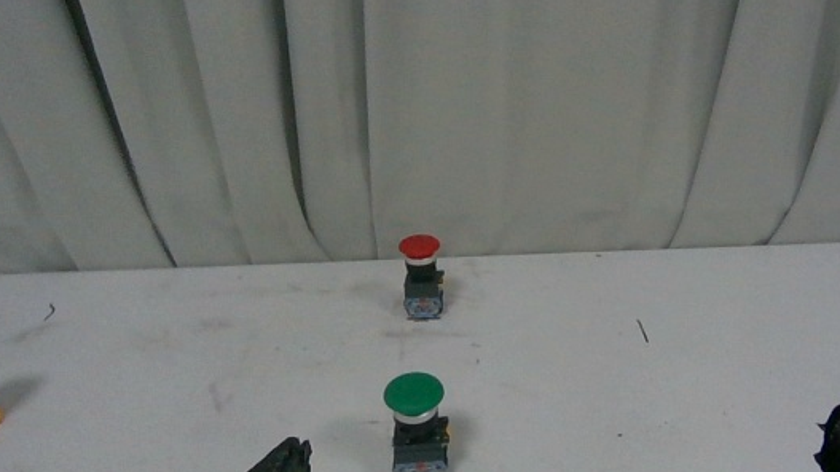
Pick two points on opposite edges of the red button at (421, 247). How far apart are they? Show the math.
Actual size: about 3.7 cm
Opposite edges: (399, 247), (439, 247)
Apparent size = 439 - 399 = 40 px
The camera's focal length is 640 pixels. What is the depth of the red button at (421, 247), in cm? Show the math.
Distance = focal length * actual size / apparent size = 640 * 3.7 / 40 = 59.2 cm
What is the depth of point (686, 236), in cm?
71.9
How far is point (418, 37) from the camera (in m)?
0.570
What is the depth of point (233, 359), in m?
0.567
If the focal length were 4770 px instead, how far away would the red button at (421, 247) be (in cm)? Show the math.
Distance = focal length * actual size / apparent size = 4770 * 3.7 / 40 = 441.2 cm
